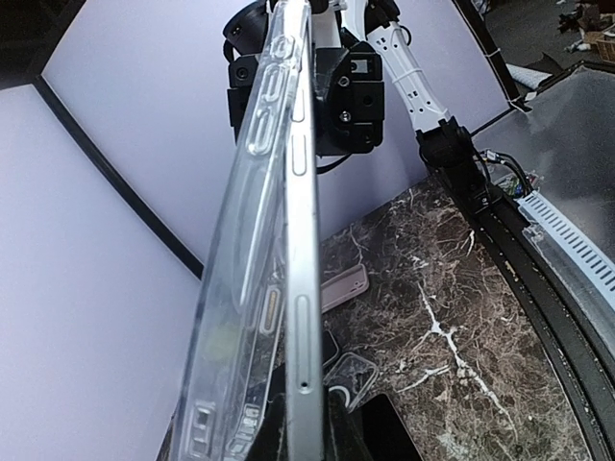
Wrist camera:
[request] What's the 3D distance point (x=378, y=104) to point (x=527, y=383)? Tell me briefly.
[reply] ~30 centimeters
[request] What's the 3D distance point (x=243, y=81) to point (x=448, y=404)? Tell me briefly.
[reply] ~36 centimeters
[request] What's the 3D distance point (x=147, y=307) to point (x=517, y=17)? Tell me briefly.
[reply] ~593 centimeters
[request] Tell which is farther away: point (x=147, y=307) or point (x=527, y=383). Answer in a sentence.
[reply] Point (x=147, y=307) is farther.
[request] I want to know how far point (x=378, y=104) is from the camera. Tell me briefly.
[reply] About 20 centimeters.
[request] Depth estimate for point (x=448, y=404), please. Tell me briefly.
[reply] Maybe 30 centimeters.
